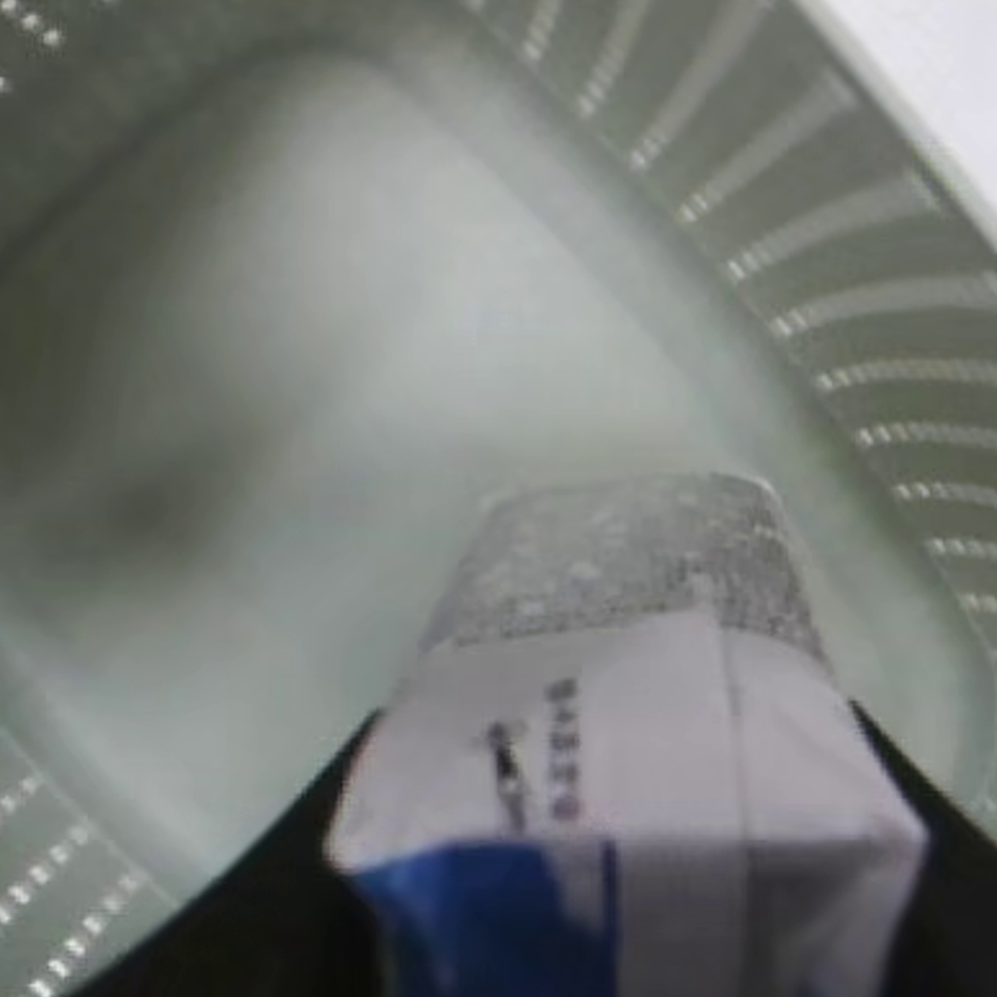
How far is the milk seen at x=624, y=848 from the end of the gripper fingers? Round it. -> 4 cm.
